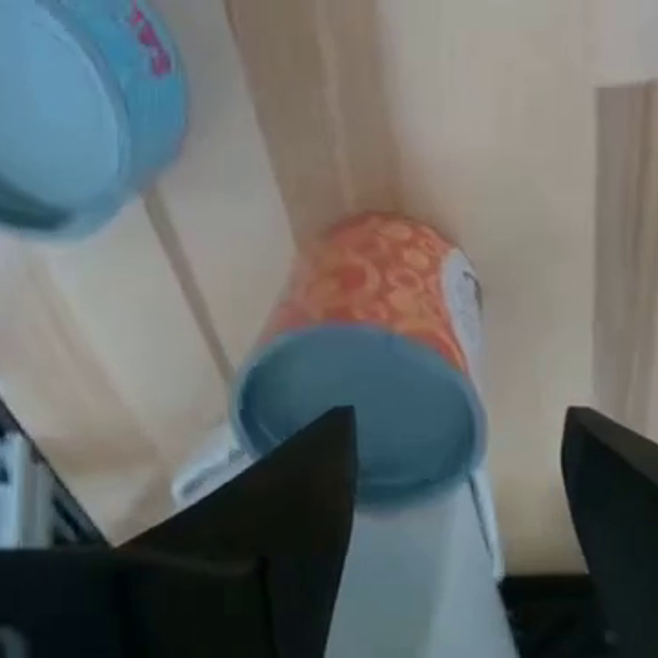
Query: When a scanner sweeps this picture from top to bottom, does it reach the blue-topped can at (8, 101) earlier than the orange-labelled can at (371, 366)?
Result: yes
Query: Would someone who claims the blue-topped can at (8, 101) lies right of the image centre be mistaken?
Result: yes
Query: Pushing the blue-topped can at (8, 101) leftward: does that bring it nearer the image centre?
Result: no
